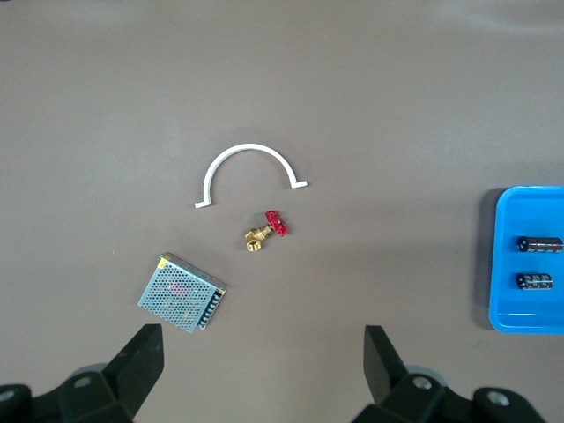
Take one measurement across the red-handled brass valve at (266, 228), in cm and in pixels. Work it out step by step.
Physical span ≈ 7.3 cm
Edge pixels: (246, 240), (281, 220)
Span in the image = √((281 − 246)² + (240 − 220)²) = 40 px
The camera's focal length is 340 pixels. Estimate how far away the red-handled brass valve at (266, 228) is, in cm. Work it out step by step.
Distance from the camera = focal length × physical span ÷ span in the image = 340 × 7.3 ÷ 40 = 62.0 cm
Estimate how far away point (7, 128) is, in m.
0.61
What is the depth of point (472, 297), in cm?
63.2
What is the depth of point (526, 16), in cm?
58.3
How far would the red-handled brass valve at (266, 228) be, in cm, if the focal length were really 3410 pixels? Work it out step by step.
Distance from the camera = focal length × physical span ÷ span in the image = 3410 × 7.3 ÷ 40 = 622.3 cm
